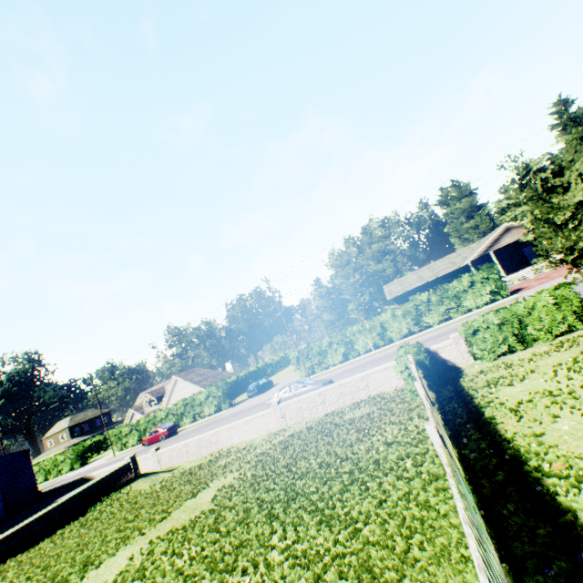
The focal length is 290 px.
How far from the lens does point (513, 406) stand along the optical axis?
5.98m

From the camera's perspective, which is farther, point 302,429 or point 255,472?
point 302,429

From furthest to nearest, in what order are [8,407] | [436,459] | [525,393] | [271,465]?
[8,407]
[271,465]
[525,393]
[436,459]

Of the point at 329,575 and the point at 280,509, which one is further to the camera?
the point at 280,509

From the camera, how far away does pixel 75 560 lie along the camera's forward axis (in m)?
7.55

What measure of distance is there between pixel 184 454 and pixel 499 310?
19.7 meters

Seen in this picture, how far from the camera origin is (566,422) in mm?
4566

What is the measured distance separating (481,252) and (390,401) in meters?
30.8

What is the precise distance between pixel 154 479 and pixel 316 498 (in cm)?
1491

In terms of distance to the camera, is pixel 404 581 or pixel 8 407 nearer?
pixel 404 581

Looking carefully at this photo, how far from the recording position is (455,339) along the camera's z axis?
521 inches

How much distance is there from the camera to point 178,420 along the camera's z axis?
38.9 m

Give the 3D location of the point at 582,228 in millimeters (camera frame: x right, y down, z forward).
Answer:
(10250, -2230, 10266)

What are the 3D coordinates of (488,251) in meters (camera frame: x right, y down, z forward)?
(23.34, -4.69, 34.50)

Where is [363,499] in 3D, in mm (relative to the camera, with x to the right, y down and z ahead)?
(1259, 3618, 5066)

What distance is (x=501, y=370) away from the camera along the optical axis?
9.38 metres

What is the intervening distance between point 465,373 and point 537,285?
69.3 ft

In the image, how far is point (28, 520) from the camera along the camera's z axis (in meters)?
12.5

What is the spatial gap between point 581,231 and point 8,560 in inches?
958

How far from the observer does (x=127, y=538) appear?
779 centimetres

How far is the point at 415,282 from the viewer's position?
137 feet

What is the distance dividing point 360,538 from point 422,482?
4.33 feet

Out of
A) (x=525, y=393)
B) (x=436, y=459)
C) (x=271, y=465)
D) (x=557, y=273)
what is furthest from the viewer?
(x=557, y=273)
